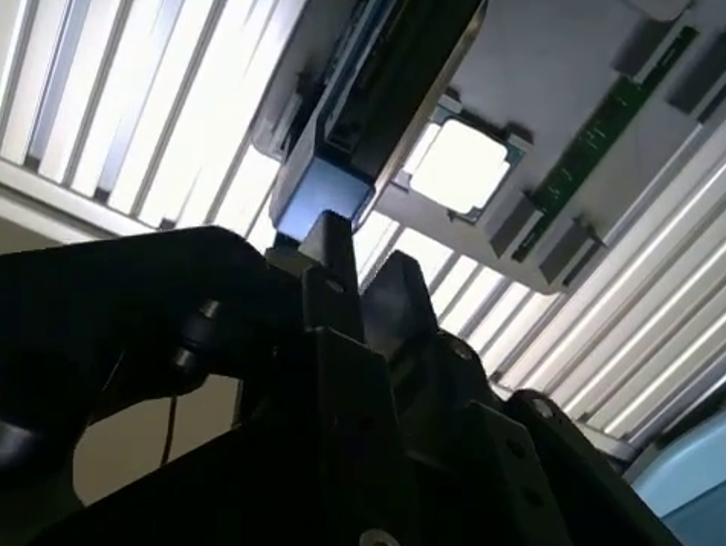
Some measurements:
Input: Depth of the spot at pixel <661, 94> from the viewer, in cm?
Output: The spot at pixel <661, 94> sits about 31.1 cm away.
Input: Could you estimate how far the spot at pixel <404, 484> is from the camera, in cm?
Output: The depth is 7.5 cm.
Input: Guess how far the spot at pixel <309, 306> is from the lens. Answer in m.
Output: Approximately 0.107 m.
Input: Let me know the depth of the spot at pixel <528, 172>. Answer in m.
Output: 0.326 m, roughly.
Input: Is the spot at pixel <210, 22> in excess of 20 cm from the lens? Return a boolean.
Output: True
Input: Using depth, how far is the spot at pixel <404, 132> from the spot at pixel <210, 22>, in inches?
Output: About 6.7 in.
